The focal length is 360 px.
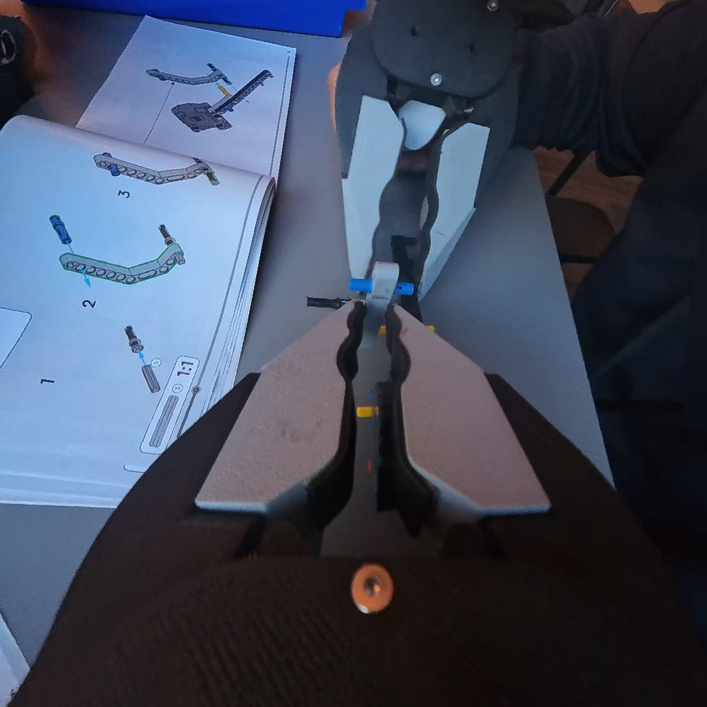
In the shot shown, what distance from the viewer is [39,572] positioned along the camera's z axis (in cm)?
13.9

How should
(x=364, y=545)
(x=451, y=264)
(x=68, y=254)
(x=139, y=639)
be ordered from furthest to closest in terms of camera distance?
1. (x=451, y=264)
2. (x=68, y=254)
3. (x=364, y=545)
4. (x=139, y=639)

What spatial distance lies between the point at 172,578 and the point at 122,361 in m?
0.146

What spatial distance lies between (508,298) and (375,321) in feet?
0.442

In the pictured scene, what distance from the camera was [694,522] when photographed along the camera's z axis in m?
0.203

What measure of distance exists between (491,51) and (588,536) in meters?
0.212

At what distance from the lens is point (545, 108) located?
0.296 meters

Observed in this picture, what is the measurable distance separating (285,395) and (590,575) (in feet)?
0.225

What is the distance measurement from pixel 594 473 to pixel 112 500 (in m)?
0.170

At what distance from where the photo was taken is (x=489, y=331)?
0.733ft

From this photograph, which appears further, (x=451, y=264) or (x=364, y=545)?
(x=451, y=264)

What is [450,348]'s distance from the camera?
104 mm

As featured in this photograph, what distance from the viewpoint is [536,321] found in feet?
0.769

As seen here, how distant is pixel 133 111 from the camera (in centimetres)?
25.3

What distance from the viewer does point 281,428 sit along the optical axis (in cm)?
8.1

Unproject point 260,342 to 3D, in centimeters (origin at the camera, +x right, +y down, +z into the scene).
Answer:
(-4.9, -0.6, 19.3)

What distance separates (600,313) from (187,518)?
1.078ft

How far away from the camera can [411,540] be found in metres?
0.162

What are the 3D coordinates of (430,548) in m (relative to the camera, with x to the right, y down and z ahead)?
(0.035, 0.088, 0.162)

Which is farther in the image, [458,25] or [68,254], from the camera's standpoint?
[68,254]

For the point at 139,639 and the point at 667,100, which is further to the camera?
the point at 667,100

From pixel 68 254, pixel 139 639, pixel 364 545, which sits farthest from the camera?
pixel 68 254

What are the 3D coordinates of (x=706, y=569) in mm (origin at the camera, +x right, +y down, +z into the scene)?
(200, 122, 193)
